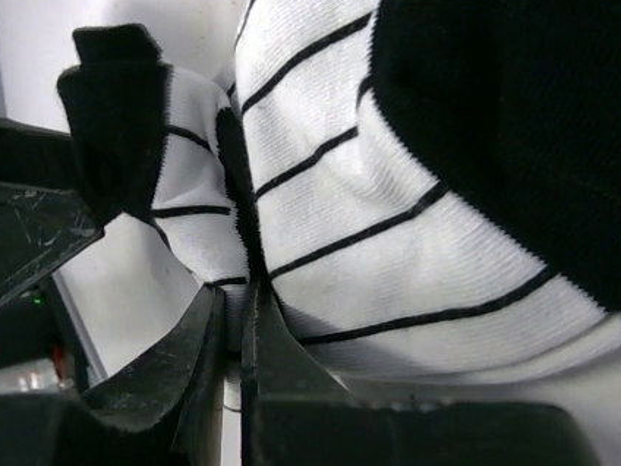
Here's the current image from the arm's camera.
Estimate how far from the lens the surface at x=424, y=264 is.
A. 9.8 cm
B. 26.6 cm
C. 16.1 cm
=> A
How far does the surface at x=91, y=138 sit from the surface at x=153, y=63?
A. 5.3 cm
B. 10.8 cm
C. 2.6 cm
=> C
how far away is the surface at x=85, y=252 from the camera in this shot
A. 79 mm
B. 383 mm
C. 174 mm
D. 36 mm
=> B
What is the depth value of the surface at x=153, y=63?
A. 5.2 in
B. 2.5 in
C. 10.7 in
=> A
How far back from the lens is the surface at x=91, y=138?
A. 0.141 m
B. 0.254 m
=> A
